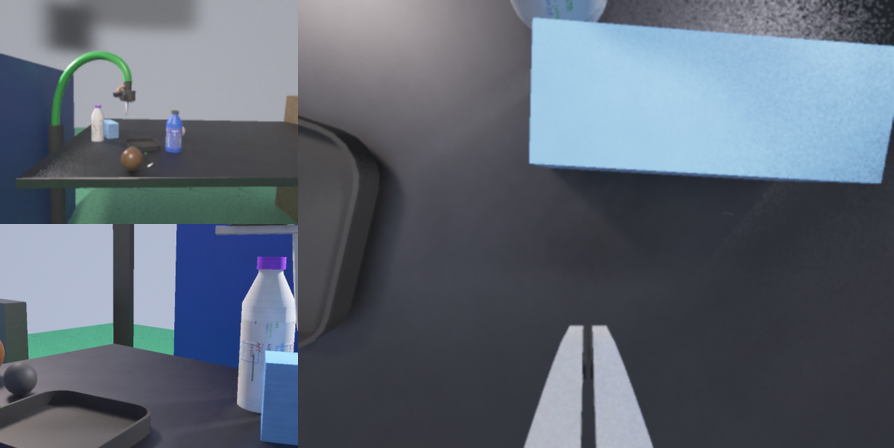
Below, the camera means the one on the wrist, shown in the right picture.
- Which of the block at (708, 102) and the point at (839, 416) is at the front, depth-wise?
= block at (708, 102)
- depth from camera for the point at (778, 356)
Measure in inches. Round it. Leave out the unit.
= 9
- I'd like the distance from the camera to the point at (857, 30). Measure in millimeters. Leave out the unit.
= 194
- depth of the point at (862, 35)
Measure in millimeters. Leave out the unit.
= 194
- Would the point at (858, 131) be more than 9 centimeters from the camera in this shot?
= Yes
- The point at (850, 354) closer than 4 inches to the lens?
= No
